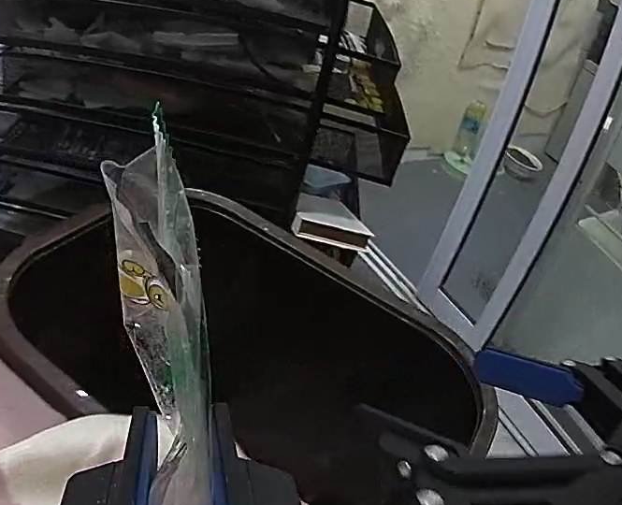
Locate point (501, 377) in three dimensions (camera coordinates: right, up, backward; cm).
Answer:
(9.5, -5.8, -26.5)

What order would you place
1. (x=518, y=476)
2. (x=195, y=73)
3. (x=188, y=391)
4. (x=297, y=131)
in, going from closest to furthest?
(x=188, y=391)
(x=518, y=476)
(x=195, y=73)
(x=297, y=131)

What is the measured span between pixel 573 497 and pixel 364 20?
2.518 feet

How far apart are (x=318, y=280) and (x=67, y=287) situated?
0.175 metres

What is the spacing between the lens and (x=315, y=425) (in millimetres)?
464

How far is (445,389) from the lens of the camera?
375 mm

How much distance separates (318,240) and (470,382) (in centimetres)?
32.7

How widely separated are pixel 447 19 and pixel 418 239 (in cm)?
74.7

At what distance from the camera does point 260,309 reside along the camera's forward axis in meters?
0.442

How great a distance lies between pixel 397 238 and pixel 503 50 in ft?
3.069

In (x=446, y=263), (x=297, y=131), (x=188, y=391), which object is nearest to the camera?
(x=188, y=391)

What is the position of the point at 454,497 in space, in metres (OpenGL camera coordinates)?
(0.044, -0.068, -0.150)

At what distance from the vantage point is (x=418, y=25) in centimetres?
171.9

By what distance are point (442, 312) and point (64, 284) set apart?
113.5 centimetres

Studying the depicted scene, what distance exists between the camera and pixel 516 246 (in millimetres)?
1237

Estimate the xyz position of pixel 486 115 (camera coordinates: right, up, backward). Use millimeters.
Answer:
(719, 539, -2186)

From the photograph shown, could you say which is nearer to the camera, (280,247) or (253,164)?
(280,247)

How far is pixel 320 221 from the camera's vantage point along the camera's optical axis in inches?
25.78

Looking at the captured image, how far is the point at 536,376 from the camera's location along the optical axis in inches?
9.86

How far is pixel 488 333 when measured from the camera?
4.067 ft

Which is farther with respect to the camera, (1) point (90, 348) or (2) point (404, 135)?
(2) point (404, 135)

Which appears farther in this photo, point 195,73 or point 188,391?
point 195,73

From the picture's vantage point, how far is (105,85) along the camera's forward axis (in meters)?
0.624
